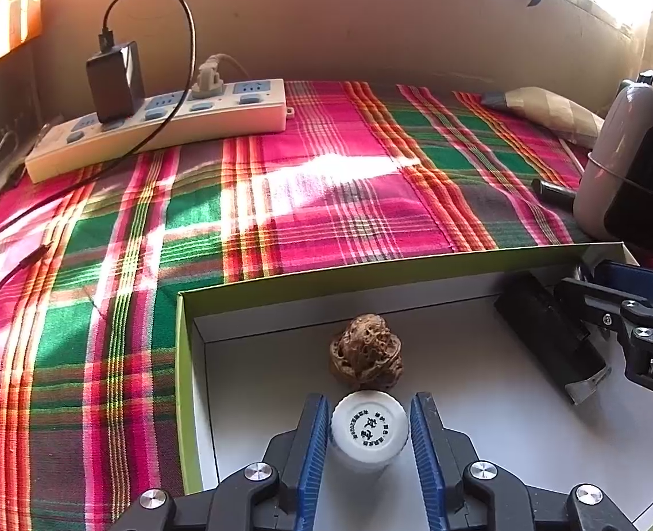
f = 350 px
[request] how far away is the wrinkled brown walnut located at 366,351 from the camera in this shot
(A) 11.6 centimetres
(B) 5.3 centimetres
[reply] A
[request] how far away is pixel 488,497 from the camera in this shot
(A) 19.7 centimetres
(B) 5.8 centimetres
(C) 10.7 centimetres
[reply] B
[request] how far away is the white power strip located at 234,120 from the camera in this shot
(A) 13.6 centimetres
(B) 7.0 centimetres
(C) 51.4 centimetres
(D) 26.5 centimetres
[reply] D
[request] how far away is the black charger located at 114,80 from the camera in this shot
(A) 2.5 centimetres
(B) 5.2 centimetres
(C) 10.9 centimetres
(D) 23.0 centimetres
[reply] D
[request] how far away is pixel 499,106 from the camera in this shot
(A) 76.3 centimetres
(B) 36.9 centimetres
(C) 157.8 centimetres
(D) 326.3 centimetres
[reply] B
[request] how far away is the plaid cloth located at 345,199 from the camera in this shot
(A) 21.7 centimetres
(B) 31.4 centimetres
(C) 45.4 centimetres
(D) 15.0 centimetres
[reply] A
[request] Distance of pixel 471,280 from camera < 36 centimetres?
(A) Yes
(B) No
[reply] A
[request] Give me the range from the camera to the shallow green-edged box located at 182,383.
(A) 10.2 centimetres
(B) 3.9 centimetres
(C) 6.3 centimetres
(D) 2.4 centimetres
[reply] A
